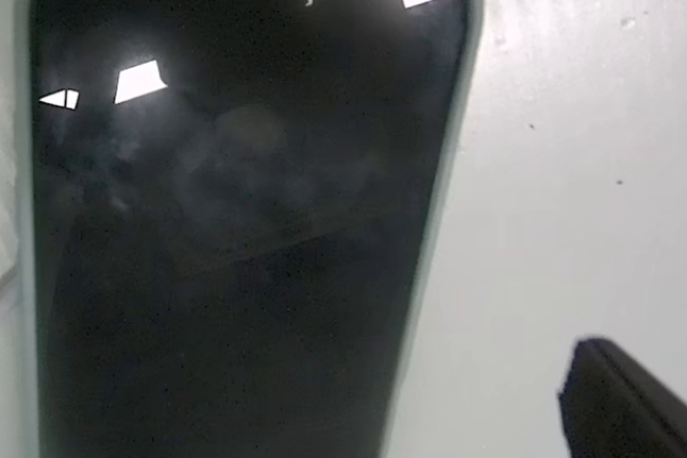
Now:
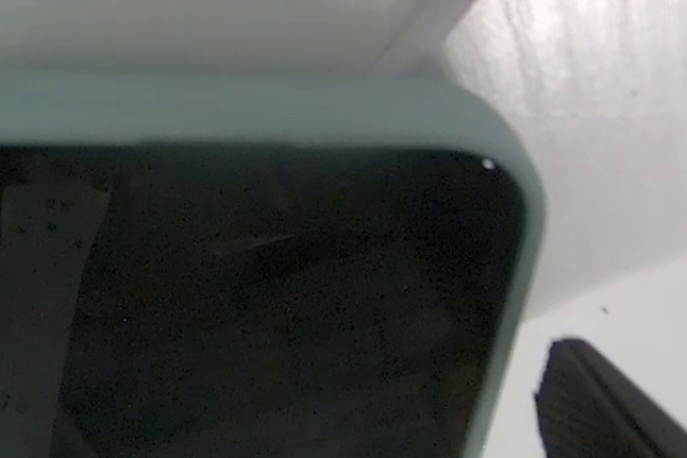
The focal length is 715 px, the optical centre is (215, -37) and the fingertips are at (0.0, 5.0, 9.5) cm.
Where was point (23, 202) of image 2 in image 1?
out of view
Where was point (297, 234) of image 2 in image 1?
[315, 23]
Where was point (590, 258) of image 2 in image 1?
[519, 79]
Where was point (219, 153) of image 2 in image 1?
out of view
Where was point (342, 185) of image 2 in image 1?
out of view
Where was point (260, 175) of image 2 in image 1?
out of view
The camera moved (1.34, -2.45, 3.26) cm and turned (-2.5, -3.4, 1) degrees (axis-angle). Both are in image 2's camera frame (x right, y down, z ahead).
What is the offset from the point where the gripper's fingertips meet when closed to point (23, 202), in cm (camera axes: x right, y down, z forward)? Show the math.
Same point in image 1: out of view, so can't triangulate
Estimated depth ≈ 7.8 cm
Right of the camera = (x - centre x) · depth / focal length = (23 - 215) · 7.8 / 715 = -2.1 cm
Down from the camera = (y - centre y) · depth / focal length = (202 - (-37)) · 7.8 / 715 = 2.6 cm
Offset = (right, down, depth) - fingertips = (-2.1, 2.6, 7.8) - (0.0, 5.0, 9.5) = (-2.1, -2.4, -1.7) cm
Between the fingers? no
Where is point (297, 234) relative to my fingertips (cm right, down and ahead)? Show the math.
Same point in image 1: (315, 23)
Lens distortion: small
Corrected for the turn = (315, 23) rotated by (2.5, 3.4, -1) degrees = (359, -10)
Disparity in y = -10 - 234 = -244 px
Pixels from centre = -10 - (-37) = 27 px
Depth = (focal length · move down - pixels from centre · move ahead) / disparity = (715 · (-2.45) - 27 · 3.26) / (-244) = (-1751.75 - 88.02) / (-244) = -1839.77 / (-244) = 7.5 cm
Right of the camera ≈ 0.9 cm
Down from the camera ≈ 2.7 cm
Offset = (right, down, depth) - fingertips = (0.9, 2.7, 7.5) - (0.0, 5.0, 9.5) = (0.9, -2.3, -2.0) cm
Between the fingers? no
